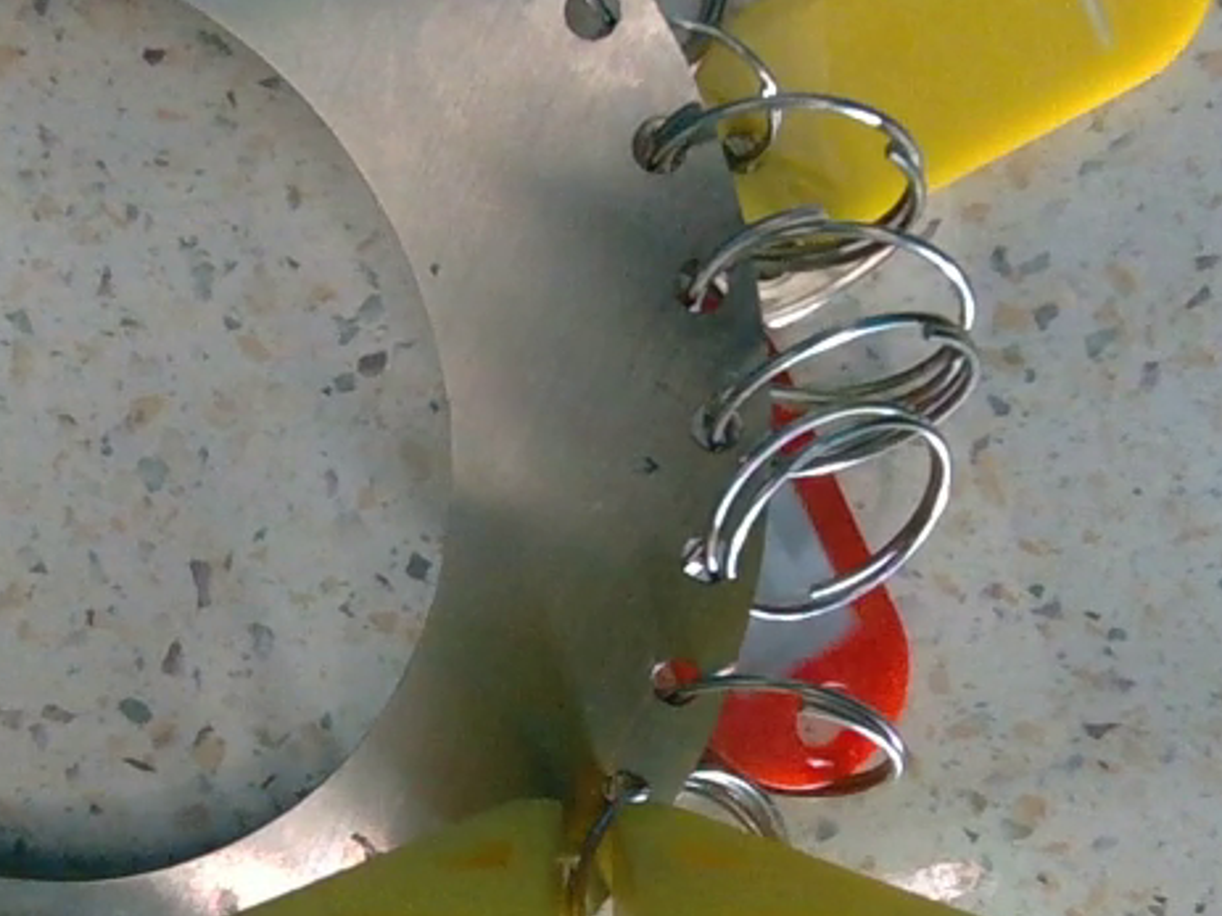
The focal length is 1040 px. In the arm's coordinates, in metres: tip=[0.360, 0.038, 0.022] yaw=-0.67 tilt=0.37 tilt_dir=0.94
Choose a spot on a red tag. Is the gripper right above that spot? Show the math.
Red tag: at (811, 716)
Spot straight below the gripper: (590, 799)
Error right in the picture ≈ 0.022 m
Error up in the picture ≈ 0.010 m
Picture right, in the arm's axes = (cos(yaw), sin(yaw)) = (cos(-0.67), sin(-0.67)) = (0.784, -0.621)
Picture up, in the arm's axes = (-sin(yaw), cos(yaw)) = (0.621, 0.784)
Move = error right × picture right + error up × picture up = 0.022 × (0.784, -0.621) + 0.010 × (0.621, 0.784) = (0.023, -0.006) m
Target = tip + move = (0.360, 0.038) + (0.023, -0.006) = (0.383, 0.032) m
Distance to move = √(0.023² + (-0.006)²) = 0.024 m
Lined up (within 0.02 m)? 0.024 ≥ 0.02, so no
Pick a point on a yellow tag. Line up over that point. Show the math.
Yellow tag: at (969, 6)
Spot straight below the gripper: (590, 799)
Error right in the picture ≈ 0.034 m
Error up in the picture ≈ 0.074 m
Picture right, in the arm's axes = (cos(yaw), sin(yaw)) = (cos(-0.67), sin(-0.67)) = (0.784, -0.621)
Picture up, in the arm's axes = (-sin(yaw), cos(yaw)) = (0.621, 0.784)
Move = error right × picture right + error up × picture up = 0.034 × (0.784, -0.621) + 0.074 × (0.621, 0.784) = (0.073, 0.037) m
Target = tip + move = (0.360, 0.038) + (0.073, 0.037) = (0.433, 0.075) m
Distance to move = √(0.073² + 0.037²) = 0.082 m
Already lined up (within 0.02 m)? 0.082 ≥ 0.02, so no
